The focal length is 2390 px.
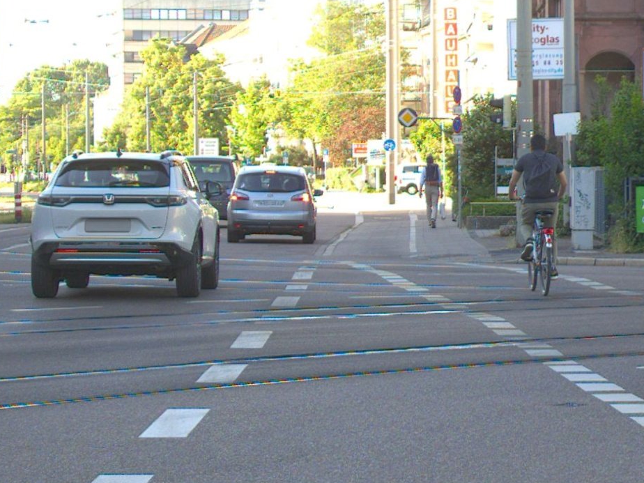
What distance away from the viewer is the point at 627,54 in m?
60.6

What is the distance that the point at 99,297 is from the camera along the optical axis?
26.3m

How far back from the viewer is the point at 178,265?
24.6m

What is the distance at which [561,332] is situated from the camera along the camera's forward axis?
20.5m

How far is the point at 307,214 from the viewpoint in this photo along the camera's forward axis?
162 feet

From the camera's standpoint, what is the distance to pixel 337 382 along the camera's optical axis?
16.1 metres

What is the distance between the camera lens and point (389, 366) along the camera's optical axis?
56.4 feet

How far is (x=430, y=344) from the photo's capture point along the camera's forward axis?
62.9ft

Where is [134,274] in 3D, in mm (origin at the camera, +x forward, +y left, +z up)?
(25568, 1995, -353)

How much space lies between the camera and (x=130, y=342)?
19525mm
